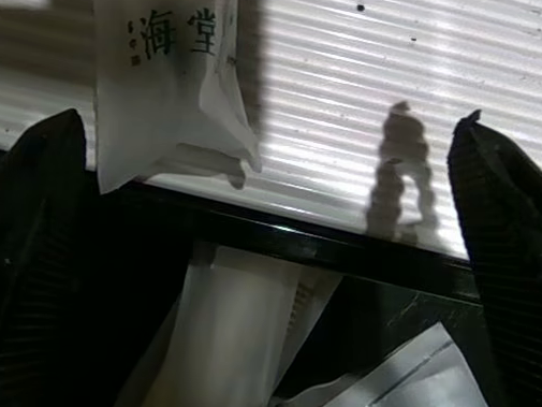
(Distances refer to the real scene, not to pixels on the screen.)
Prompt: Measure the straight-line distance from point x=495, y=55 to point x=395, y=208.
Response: 43 mm.

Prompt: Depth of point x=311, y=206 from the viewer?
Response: 164 mm.

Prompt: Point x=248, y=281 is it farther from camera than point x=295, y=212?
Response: Yes.

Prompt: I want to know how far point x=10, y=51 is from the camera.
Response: 159 mm.

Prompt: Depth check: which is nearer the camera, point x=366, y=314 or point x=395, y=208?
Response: Point x=395, y=208.

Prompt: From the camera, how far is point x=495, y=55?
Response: 167 mm.

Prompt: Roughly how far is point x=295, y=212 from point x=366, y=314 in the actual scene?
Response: 68 mm.

